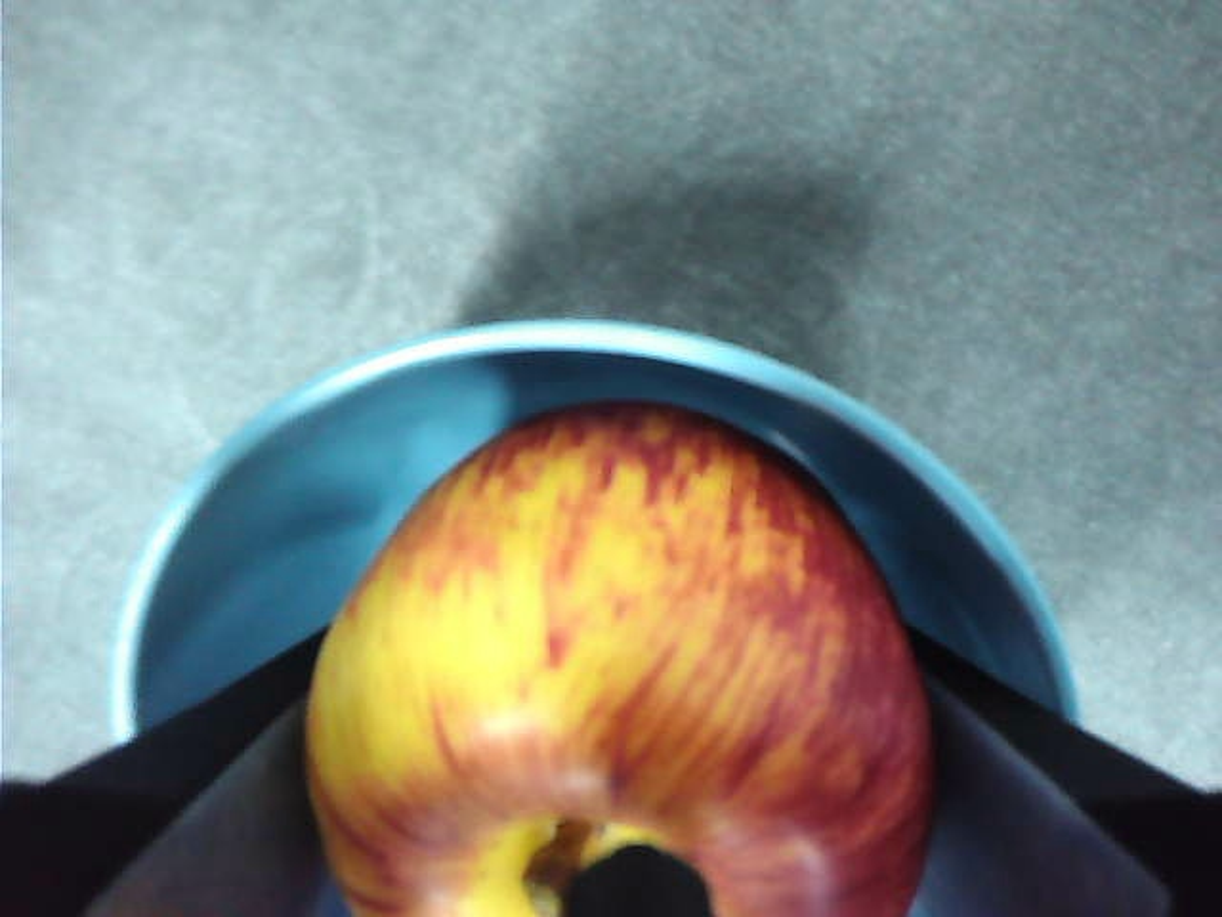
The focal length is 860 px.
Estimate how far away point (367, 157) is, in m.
0.142
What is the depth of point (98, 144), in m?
0.146
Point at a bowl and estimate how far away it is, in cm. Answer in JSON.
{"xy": [251, 516], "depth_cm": 11.5}
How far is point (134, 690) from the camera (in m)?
0.109
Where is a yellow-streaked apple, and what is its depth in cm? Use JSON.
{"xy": [611, 650], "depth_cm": 7.3}
